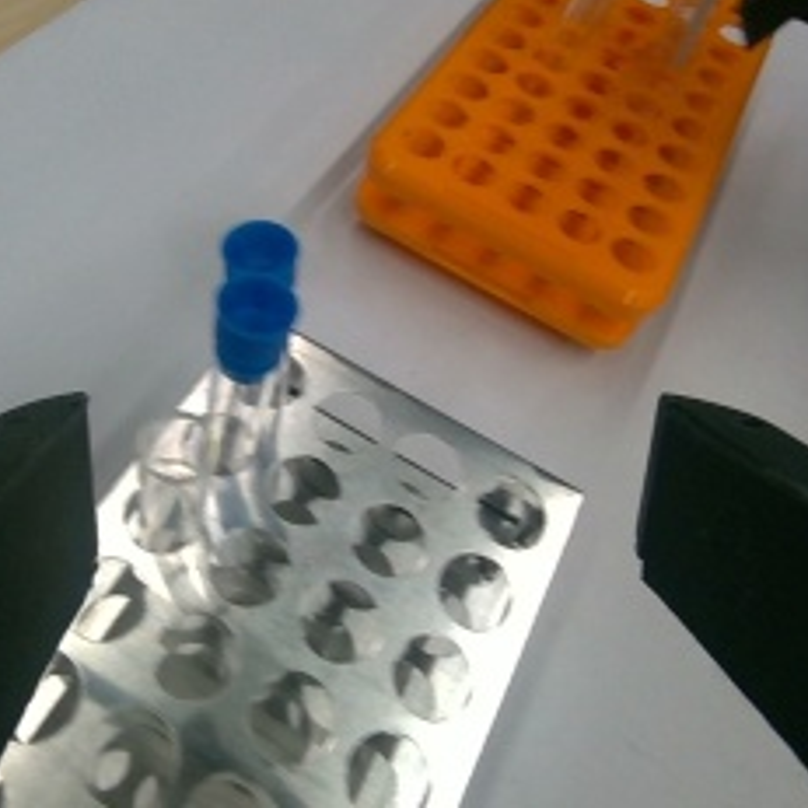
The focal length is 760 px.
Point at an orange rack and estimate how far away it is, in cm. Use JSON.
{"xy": [543, 162], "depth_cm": 30.5}
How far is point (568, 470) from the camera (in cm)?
28.7
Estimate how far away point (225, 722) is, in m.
0.156
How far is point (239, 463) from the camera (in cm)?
18.7
